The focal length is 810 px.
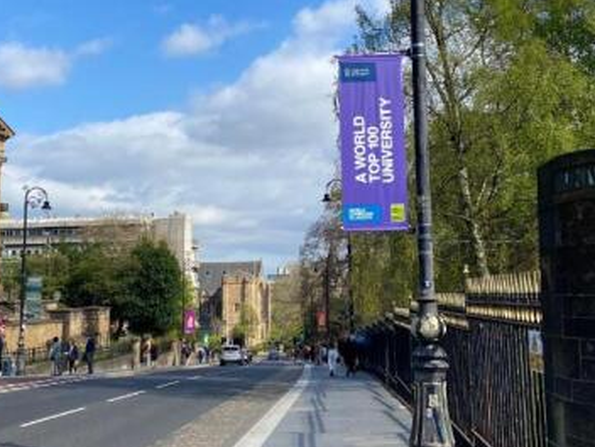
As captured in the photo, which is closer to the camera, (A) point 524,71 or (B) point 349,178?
(B) point 349,178

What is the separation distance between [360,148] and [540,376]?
423 cm

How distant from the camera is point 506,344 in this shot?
26.2ft

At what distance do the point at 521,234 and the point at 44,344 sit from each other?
48949mm

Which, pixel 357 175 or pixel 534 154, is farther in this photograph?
pixel 534 154

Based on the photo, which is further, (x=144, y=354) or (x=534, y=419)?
(x=144, y=354)

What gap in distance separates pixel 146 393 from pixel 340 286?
41.7 m

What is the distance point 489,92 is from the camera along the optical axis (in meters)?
21.6

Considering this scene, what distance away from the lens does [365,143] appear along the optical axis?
10172 mm

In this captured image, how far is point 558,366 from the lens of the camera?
5.61 m

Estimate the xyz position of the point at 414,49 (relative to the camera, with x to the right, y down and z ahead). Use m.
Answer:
(1.52, -2.25, 10.37)

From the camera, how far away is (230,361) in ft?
221

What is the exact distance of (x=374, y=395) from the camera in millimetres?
21572

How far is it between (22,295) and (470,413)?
1612 inches

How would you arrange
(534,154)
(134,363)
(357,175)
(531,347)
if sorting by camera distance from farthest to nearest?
(134,363)
(534,154)
(357,175)
(531,347)

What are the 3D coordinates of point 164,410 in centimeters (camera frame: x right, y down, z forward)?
(-307, 432, 1897)

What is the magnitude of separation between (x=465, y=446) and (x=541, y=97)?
40.5 feet

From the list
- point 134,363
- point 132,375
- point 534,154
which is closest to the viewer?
point 534,154

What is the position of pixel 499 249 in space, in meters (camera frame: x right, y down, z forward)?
(6.02, 0.77, 24.09)

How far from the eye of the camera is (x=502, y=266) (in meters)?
24.0

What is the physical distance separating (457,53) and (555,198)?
60.5 feet

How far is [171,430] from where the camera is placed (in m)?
15.3

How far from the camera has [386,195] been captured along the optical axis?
10.2 m
